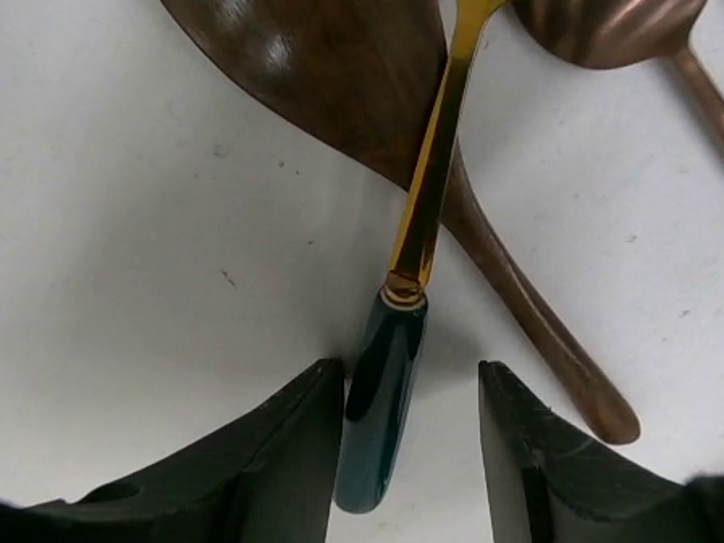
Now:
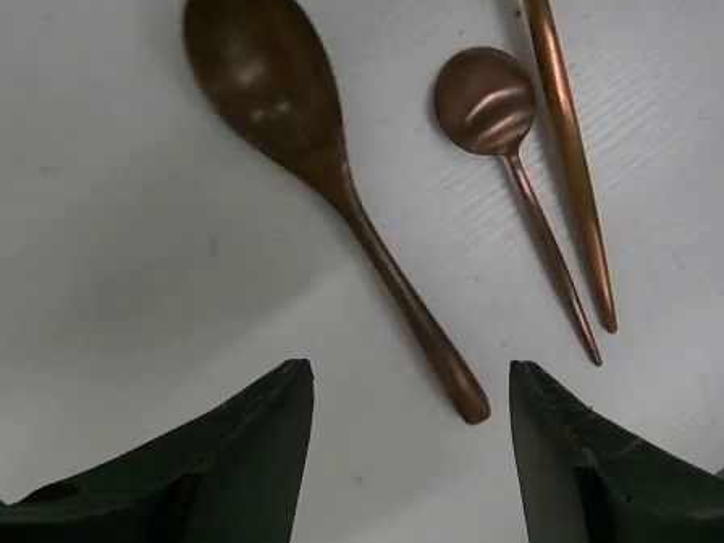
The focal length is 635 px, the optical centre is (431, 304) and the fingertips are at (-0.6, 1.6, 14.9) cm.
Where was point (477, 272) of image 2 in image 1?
[631, 230]
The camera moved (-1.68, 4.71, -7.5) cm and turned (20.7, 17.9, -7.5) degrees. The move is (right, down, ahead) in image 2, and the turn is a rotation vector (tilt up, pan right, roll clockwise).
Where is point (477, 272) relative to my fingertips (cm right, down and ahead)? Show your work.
In image 1: (631, 230)
Lens distortion: small
Corrected for the turn = (631, 230) rotated by (-20.7, -17.9, 7.5) degrees = (420, 476)
Shift in y = 476 - 272 = 204 px
Pixels from centre = 476 - 304 = 172 px
Depth = (focal length * move down - pixels from centre * move ahead) / shift = (635 * 4.71 - 172 * (-7.5)) / 204 = (2990.85 - (-1290)) / 204 = 4280.85 / 204 = 21.0 cm
Right of the camera = (x - centre x) * depth / focal length = (477 - 431) * 21.0 / 635 = 1.5 cm
Down from the camera = (y - centre y) * depth / focal length = (272 - 304) * 21.0 / 635 = -1.1 cm
Offset = (right, down, depth) - fingertips = (1.5, -1.1, 21.0) - (-0.6, 1.6, 14.9) = (2.1, -2.7, 6.1) cm
Between the fingers? no
